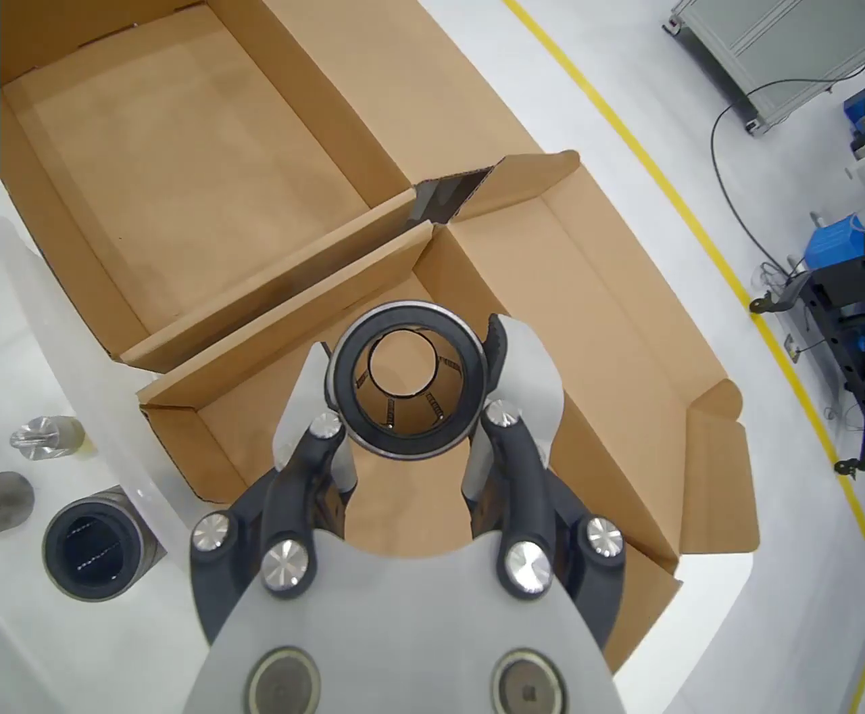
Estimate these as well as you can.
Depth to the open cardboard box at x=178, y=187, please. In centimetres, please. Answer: 25.5
